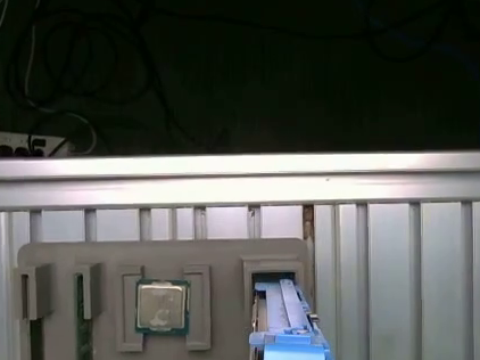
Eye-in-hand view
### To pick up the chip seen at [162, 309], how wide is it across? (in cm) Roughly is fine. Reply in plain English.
4 cm, roughly.

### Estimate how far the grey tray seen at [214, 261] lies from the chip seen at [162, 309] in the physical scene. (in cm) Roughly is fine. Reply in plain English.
I get 5 cm.

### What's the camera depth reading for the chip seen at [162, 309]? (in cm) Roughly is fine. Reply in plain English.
Somewhere near 31 cm.

